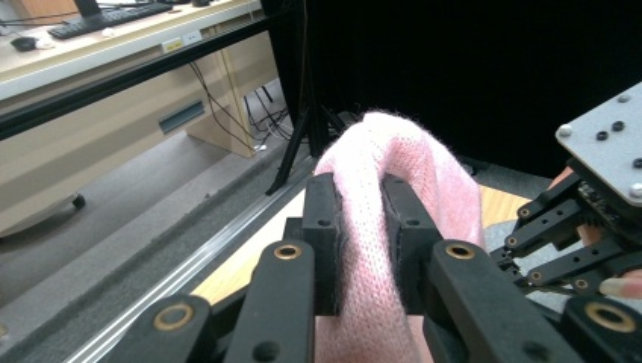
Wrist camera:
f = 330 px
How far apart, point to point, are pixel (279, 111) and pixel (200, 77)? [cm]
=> 77.1
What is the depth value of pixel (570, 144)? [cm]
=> 16.7
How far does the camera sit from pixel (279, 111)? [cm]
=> 211.2
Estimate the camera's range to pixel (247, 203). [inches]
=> 57.6
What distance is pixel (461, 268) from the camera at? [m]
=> 0.066
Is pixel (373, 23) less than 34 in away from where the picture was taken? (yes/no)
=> No.
